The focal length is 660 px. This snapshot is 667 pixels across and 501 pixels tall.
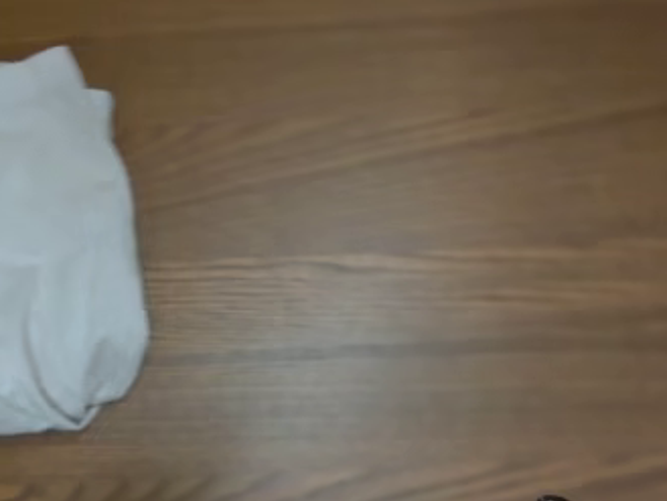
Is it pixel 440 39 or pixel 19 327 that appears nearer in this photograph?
pixel 19 327

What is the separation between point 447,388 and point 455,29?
30.8cm

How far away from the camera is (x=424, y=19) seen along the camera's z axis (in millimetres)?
604

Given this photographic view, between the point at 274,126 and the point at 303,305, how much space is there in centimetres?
15.3

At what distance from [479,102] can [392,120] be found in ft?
0.25

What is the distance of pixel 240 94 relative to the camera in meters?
0.56

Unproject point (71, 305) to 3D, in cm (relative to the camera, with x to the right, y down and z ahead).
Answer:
(-17.6, 3.6, 42.1)

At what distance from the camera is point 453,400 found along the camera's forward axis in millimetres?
512

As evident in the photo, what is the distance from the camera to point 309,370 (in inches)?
19.74

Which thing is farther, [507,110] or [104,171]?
[507,110]

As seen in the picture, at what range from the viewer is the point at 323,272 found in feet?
1.72

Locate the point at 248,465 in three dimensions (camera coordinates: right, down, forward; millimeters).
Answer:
(-63, 158, 475)

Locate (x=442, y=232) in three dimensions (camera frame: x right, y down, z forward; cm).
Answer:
(8.4, -1.4, 54.9)

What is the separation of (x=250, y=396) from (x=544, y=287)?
24.4 centimetres

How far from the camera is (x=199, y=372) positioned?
0.49 metres

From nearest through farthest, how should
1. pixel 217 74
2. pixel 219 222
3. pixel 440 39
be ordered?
1. pixel 219 222
2. pixel 217 74
3. pixel 440 39

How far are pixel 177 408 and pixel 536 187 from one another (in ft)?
1.10

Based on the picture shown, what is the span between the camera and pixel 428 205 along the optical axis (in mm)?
554

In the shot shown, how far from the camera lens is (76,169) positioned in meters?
0.44

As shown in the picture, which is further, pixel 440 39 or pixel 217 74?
pixel 440 39

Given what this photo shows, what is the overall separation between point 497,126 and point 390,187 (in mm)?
106

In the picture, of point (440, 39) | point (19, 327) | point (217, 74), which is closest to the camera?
point (19, 327)

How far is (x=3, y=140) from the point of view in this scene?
1.415 ft
